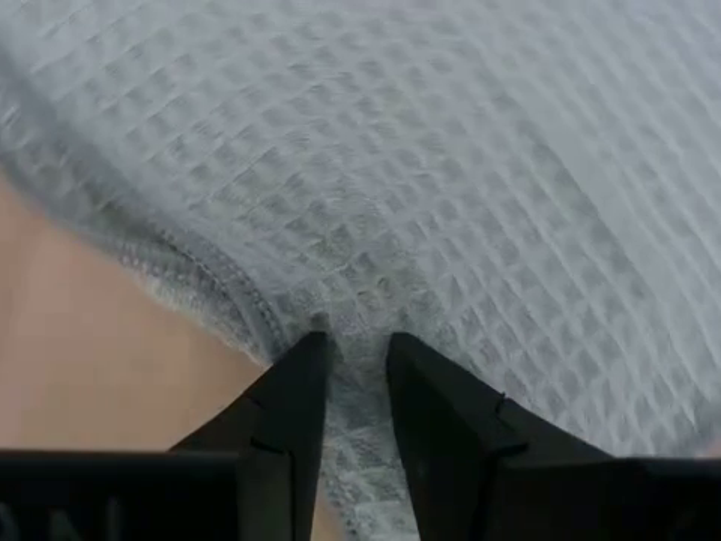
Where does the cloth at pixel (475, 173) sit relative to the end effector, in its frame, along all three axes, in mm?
27 right; 39 up; 18 forward
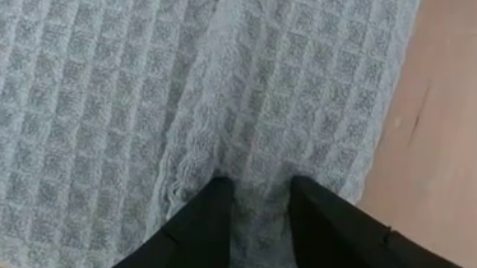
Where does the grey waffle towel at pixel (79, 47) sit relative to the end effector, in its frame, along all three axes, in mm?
46 left; 38 up; 14 forward
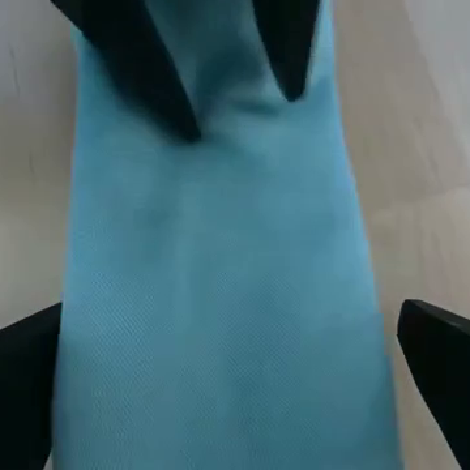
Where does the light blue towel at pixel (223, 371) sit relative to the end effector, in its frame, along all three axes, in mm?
4 left; 10 down; 10 back
